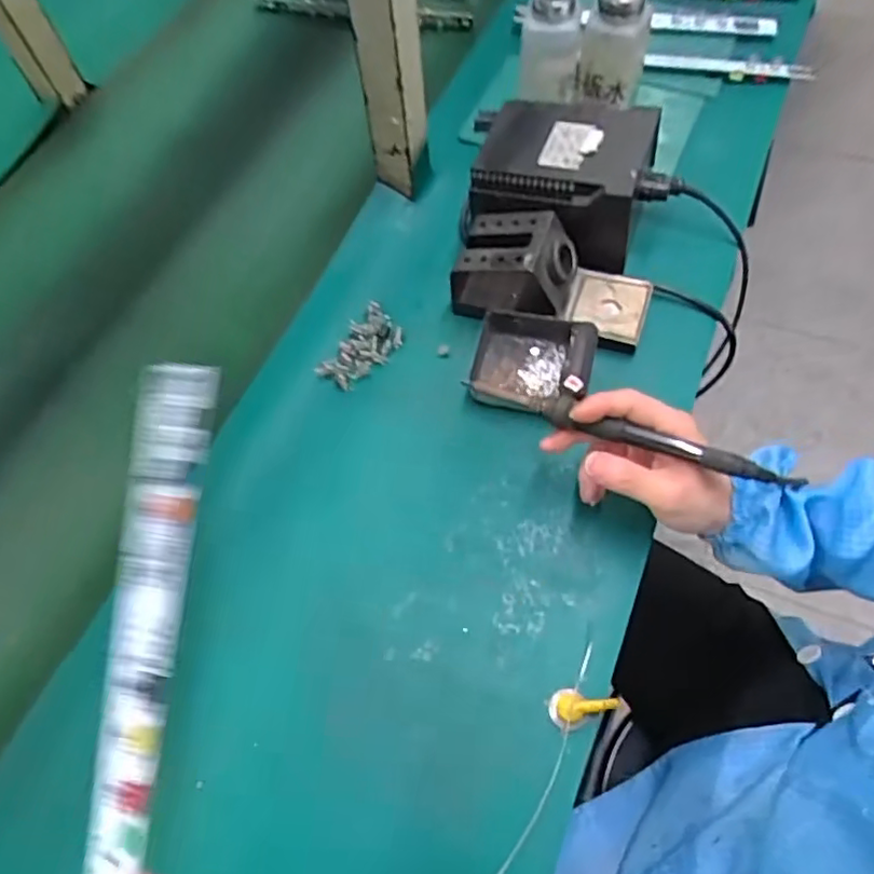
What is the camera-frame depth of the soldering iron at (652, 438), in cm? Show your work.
Edge pixels: (463, 384), (804, 484)
Actual size parallel to the image plane ≈ 23.5 cm
Apparent size = √((804 - 463)² + (484 - 384)²) = 355 px
Focal length ≈ 650 px
Distance = focal length · actual size / apparent size = 650 · 23.5 / 355 = 43.0 cm
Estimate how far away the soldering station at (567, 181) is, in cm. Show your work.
Edge pixels: (471, 169), (651, 169)
Actual size parallel to the image plane ≈ 15.8 cm
Apparent size = 651 - 471 = 180 px
Distance = focal length · actual size / apparent size = 650 · 15.8 / 180 = 57.1 cm
